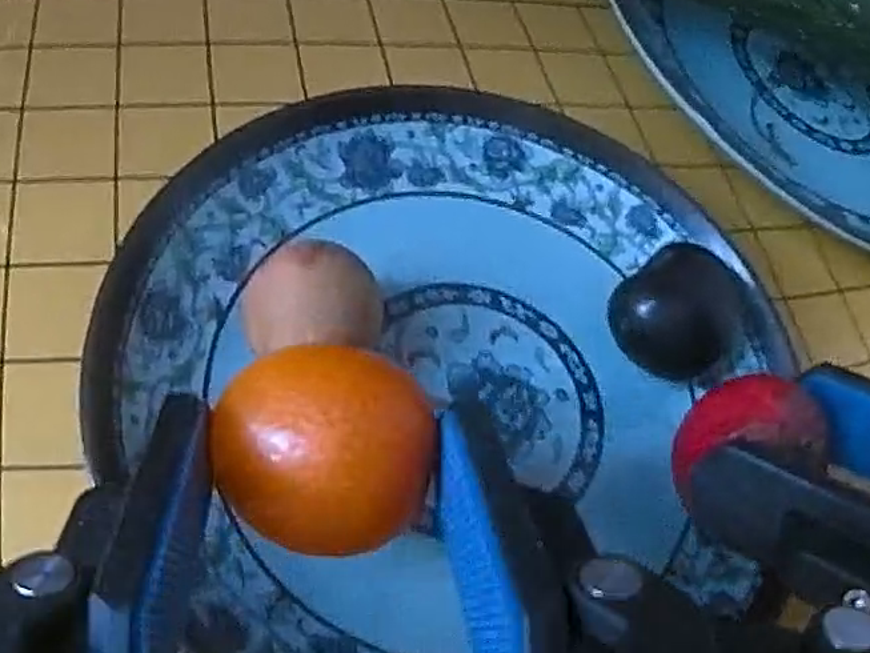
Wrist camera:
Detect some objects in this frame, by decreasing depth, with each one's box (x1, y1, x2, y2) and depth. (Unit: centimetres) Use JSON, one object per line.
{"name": "brown egg", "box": [241, 239, 384, 357], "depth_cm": 14.0}
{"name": "red strawberry", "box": [671, 374, 829, 496], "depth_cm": 12.4}

